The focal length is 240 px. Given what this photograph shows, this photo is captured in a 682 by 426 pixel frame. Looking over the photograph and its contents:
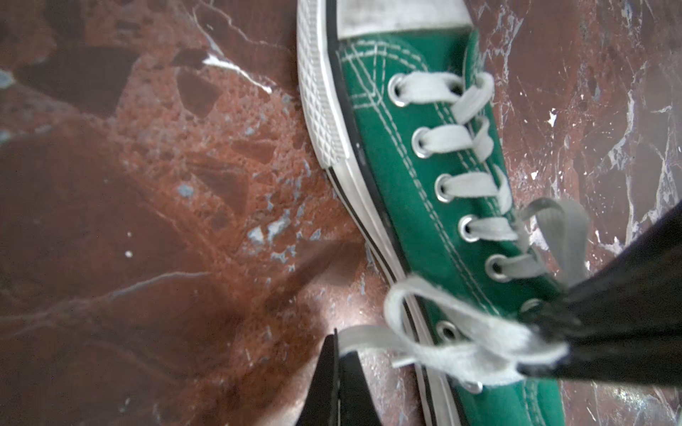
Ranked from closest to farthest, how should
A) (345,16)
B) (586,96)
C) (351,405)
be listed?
(351,405)
(345,16)
(586,96)

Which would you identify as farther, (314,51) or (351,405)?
(314,51)

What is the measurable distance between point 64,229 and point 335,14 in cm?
11.2

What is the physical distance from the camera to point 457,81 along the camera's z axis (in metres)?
0.09

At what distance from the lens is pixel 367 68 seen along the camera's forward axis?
0.08 m

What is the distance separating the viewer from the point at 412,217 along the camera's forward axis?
8.4 cm

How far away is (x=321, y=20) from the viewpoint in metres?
0.08

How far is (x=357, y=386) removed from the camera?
0.221 ft

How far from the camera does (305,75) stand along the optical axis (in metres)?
0.10

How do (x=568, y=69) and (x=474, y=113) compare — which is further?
(x=568, y=69)

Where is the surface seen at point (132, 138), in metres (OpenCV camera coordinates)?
(-0.074, -0.025, 0.085)

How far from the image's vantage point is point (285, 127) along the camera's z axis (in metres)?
0.11

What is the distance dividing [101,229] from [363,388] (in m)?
0.10

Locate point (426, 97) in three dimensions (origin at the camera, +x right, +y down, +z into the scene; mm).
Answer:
(30, -37, 83)

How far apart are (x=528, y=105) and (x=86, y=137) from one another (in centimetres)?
24.6

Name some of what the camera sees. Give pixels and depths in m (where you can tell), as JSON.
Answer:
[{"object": "white lace", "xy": [370, 341]}, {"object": "green sneaker", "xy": [405, 206], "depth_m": 0.084}]

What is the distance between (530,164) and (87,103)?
0.785 ft

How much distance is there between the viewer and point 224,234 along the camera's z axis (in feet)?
0.31
